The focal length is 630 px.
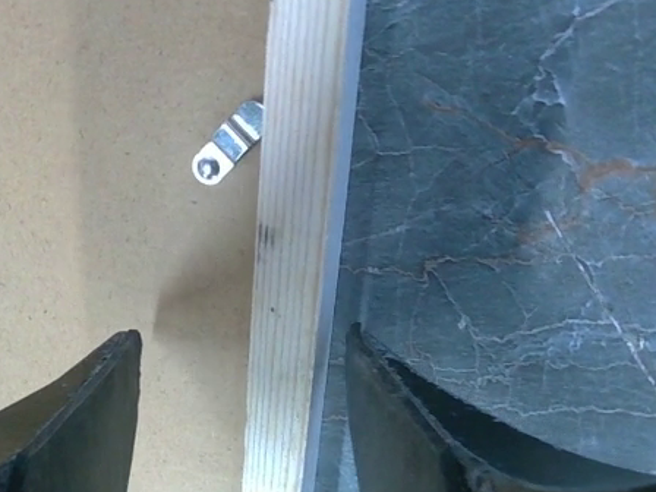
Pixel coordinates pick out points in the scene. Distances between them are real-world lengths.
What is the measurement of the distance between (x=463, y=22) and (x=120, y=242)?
0.092 metres

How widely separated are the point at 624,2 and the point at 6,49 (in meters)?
0.132

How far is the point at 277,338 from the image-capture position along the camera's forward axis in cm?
14.1

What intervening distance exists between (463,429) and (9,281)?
0.129 metres

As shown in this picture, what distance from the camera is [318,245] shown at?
131 mm

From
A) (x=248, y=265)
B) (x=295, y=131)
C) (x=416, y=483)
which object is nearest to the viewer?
(x=416, y=483)

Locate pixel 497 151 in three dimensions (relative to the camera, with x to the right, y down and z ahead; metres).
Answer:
(0.035, -0.020, 0.139)

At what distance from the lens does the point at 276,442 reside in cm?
14.9

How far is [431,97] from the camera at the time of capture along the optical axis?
0.455 ft

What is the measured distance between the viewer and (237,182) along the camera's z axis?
14.4 cm

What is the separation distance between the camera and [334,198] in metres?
0.132

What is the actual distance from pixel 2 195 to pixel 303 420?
95 mm

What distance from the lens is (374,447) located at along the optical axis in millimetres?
114

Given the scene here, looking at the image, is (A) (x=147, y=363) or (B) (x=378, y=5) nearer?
(B) (x=378, y=5)

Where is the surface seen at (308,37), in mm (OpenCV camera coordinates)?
(-4, -39, 120)

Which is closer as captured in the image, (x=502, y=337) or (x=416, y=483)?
(x=416, y=483)

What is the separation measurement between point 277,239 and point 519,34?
0.206ft

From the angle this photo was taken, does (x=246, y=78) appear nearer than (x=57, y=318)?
Yes

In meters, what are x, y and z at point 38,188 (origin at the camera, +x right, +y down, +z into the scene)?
(-0.073, -0.015, 0.152)

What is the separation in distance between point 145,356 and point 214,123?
0.212ft

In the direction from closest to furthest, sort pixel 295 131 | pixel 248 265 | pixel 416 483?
pixel 416 483
pixel 295 131
pixel 248 265

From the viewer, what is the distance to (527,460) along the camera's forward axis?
75 mm

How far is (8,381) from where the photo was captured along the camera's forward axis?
0.567 feet
